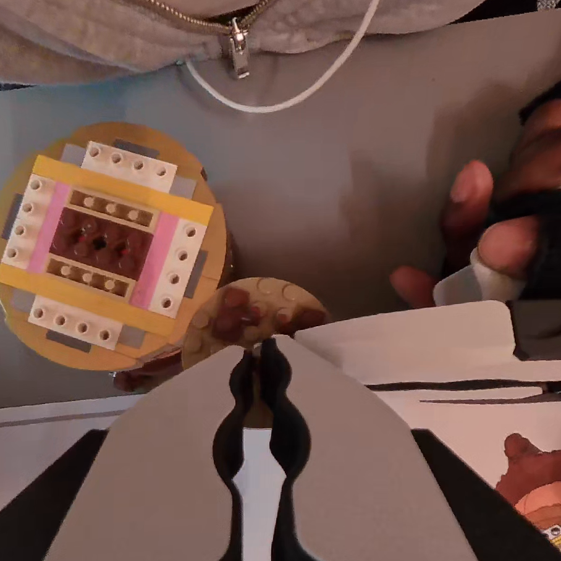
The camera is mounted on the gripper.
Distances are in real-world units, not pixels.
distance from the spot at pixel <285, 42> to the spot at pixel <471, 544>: 22.7 centimetres
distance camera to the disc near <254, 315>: 15.4 centimetres
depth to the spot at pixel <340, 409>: 9.7 centimetres
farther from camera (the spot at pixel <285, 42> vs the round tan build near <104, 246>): the spot at pixel <285, 42>
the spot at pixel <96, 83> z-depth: 25.8 centimetres
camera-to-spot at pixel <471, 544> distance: 6.7 centimetres
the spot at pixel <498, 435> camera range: 19.9 centimetres
